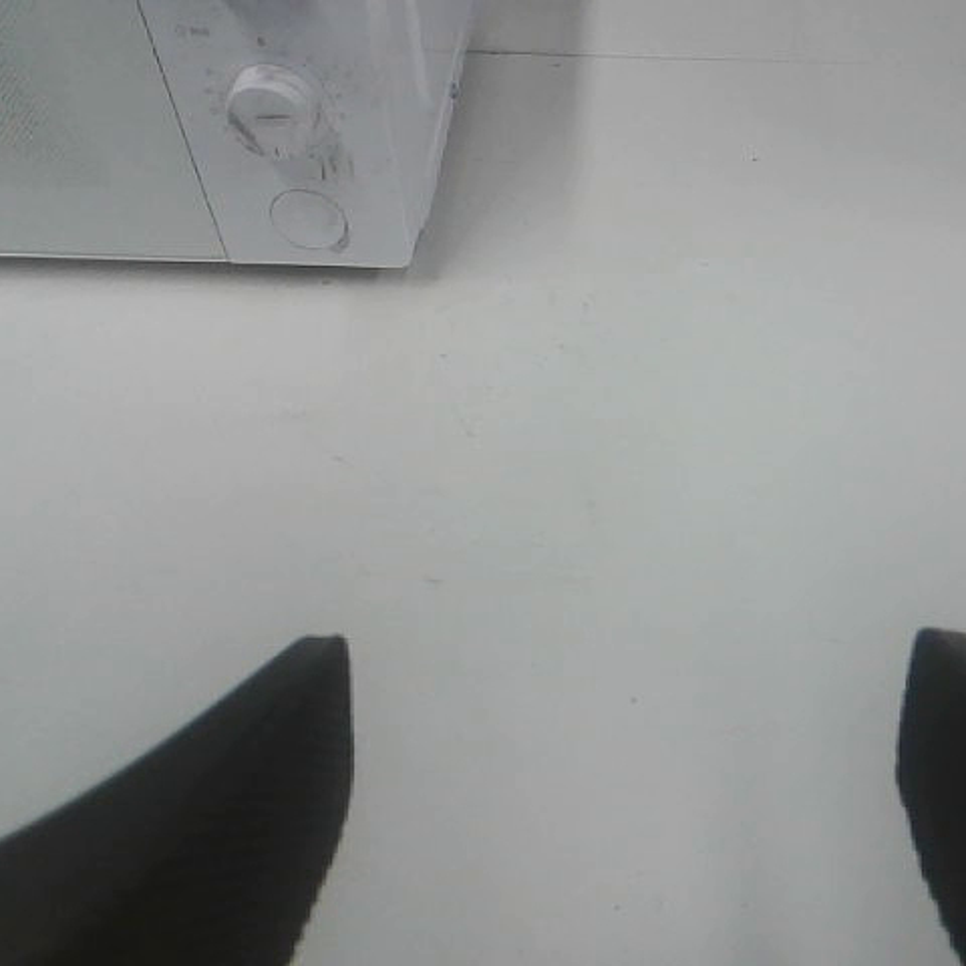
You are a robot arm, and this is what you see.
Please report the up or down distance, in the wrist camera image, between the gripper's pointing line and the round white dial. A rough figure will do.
Up: 5 centimeters

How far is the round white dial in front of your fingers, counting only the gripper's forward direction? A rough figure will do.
Around 35 centimeters

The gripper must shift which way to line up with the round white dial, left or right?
Left

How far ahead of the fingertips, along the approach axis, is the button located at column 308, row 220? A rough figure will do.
Around 40 centimeters

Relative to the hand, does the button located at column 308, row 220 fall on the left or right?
Left

